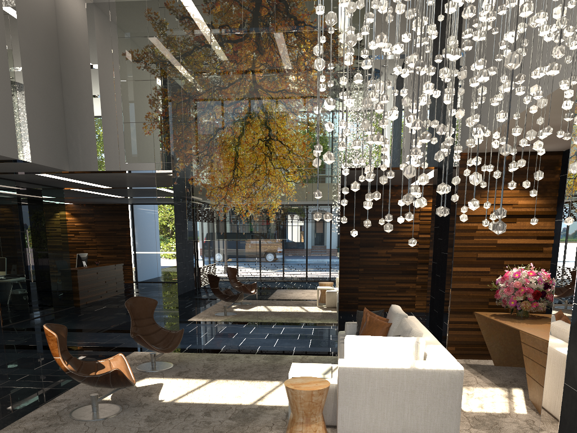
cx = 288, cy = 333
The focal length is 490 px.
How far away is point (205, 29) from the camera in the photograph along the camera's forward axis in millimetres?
6787

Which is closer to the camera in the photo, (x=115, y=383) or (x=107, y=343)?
(x=115, y=383)

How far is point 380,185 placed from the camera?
10633 millimetres

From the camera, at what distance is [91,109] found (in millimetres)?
8040

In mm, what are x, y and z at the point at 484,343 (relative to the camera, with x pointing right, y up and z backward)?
(2766, -138, -6844)

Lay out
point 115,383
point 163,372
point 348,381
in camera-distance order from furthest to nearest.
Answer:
1. point 163,372
2. point 115,383
3. point 348,381

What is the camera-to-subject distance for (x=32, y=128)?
7271 millimetres

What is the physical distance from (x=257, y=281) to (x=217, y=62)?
331 centimetres

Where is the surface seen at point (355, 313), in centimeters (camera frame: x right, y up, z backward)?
(151, 45, -1099)

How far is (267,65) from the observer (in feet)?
22.3

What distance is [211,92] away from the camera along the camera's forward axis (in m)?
6.95

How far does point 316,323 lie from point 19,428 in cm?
505

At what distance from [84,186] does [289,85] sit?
20.1 ft

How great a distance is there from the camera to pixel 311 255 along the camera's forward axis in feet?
26.8

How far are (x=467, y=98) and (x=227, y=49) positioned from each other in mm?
3351

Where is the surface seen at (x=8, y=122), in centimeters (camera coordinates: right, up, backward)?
(-388, 292, -672)

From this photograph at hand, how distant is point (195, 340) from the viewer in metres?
8.16

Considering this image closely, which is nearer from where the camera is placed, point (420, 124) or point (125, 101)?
point (420, 124)

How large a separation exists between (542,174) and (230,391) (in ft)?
12.9

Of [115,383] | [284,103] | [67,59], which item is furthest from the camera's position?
[67,59]

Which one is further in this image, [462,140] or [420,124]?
[462,140]

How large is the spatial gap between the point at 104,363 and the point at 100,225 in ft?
45.5

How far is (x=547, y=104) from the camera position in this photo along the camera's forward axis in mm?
3994
